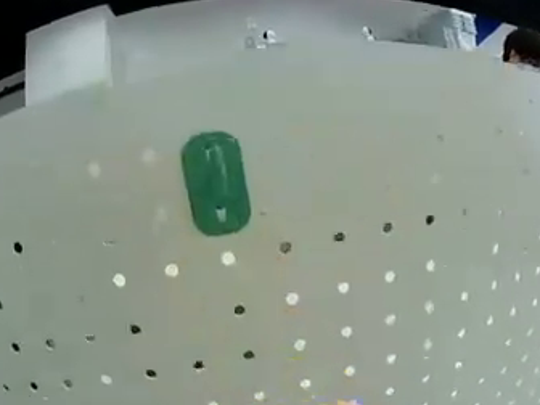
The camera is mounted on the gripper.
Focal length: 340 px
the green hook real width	27 mm
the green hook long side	45 mm
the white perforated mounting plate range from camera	179 mm
